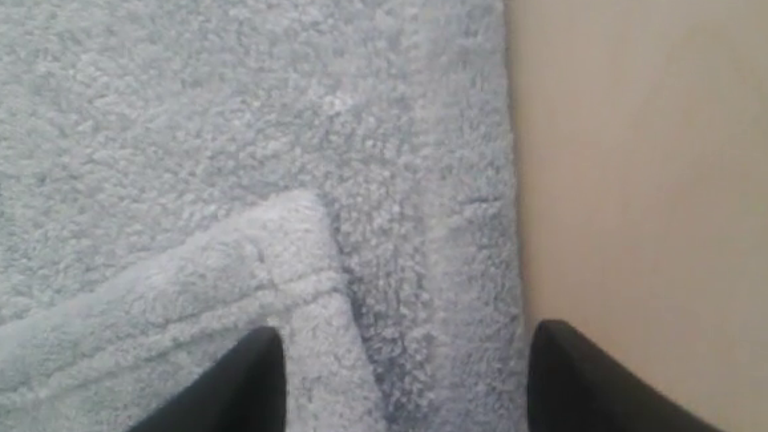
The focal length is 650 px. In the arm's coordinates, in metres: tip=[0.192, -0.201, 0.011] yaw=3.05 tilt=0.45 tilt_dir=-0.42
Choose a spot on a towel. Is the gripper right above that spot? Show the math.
Towel: pixel (77, 370)
Going straight down, the gripper lands at: (454, 360)
Error right in the image ≈ -0.096 m
Error up in the image ≈ -0.014 m
Image right, in the arm's axes = (cos(yaw), sin(yaw)) = (cos(3.05), sin(3.05)) = (-0.996, 0.091)
Image up, in the arm's axes = (-sin(yaw), cos(yaw)) = (-0.091, -0.996)
Move = error right × image right + error up × image up = -0.096 × (-0.996, 0.091) + (-0.014) × (-0.091, -0.996) = (0.097, 0.005) m
Target = tip + move = (0.192, -0.201) + (0.097, 0.005) = (0.289, -0.196) m
Distance to move = √(0.097² + 0.005²) = 0.097 m
Lined up (within 0.02 m)? 0.097 ≥ 0.02, so no
